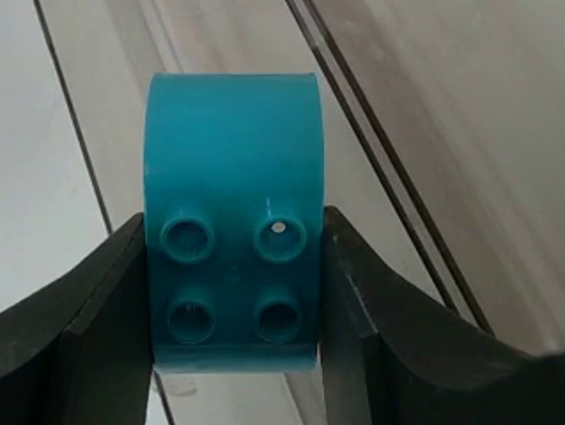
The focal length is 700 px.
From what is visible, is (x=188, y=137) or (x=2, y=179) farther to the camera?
(x=2, y=179)

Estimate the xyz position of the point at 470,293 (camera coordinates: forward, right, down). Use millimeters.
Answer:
(200, 52, 22)

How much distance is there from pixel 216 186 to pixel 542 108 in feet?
0.369

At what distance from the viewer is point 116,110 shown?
0.277 meters

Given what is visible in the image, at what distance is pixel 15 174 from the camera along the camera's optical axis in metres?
0.304

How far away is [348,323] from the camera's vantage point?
0.092 metres

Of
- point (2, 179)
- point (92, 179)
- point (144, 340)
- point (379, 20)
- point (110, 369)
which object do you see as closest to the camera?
point (110, 369)

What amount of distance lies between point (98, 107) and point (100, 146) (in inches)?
0.66

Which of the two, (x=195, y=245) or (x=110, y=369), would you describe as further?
(x=195, y=245)

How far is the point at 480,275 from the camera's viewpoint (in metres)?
0.199

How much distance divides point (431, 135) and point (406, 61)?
0.083 ft

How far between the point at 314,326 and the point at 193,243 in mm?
27

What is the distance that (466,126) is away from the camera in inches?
8.02

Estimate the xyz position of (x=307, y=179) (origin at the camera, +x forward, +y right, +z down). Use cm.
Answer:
(12.5, 0.4, -0.6)

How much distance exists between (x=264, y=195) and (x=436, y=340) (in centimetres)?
5.0

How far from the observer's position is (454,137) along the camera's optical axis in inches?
8.08

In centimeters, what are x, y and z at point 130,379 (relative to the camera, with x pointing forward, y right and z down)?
(11.0, -2.3, 2.6)

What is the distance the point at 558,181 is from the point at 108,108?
0.173m

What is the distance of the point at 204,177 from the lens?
122mm

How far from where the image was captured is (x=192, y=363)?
0.133 metres

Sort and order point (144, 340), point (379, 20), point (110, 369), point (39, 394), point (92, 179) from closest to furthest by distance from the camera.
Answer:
point (39, 394), point (110, 369), point (144, 340), point (379, 20), point (92, 179)

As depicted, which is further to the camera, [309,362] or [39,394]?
[309,362]

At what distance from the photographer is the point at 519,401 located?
41 mm
